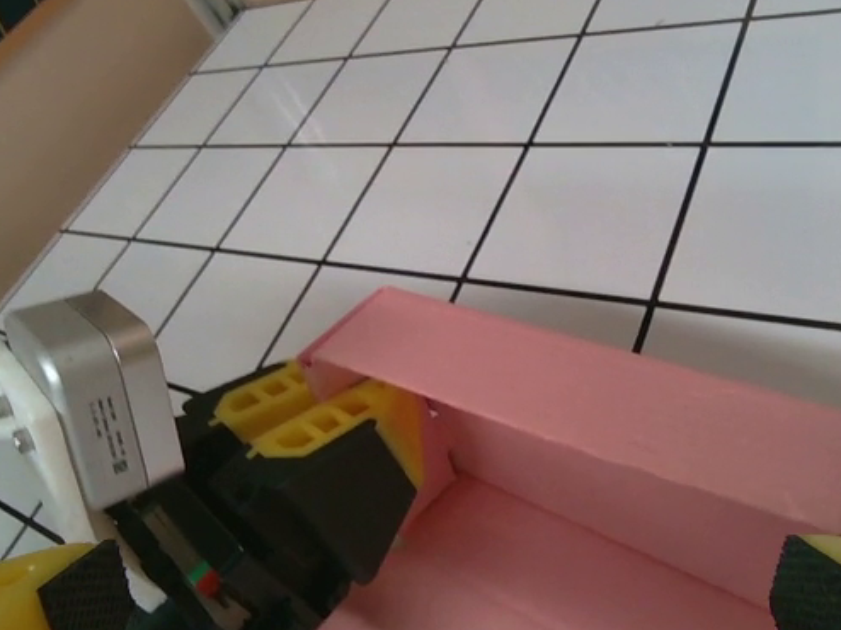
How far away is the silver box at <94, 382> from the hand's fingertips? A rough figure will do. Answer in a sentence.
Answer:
The Euclidean distance from the gripper fingertips to the silver box at <94, 382> is 9 cm.
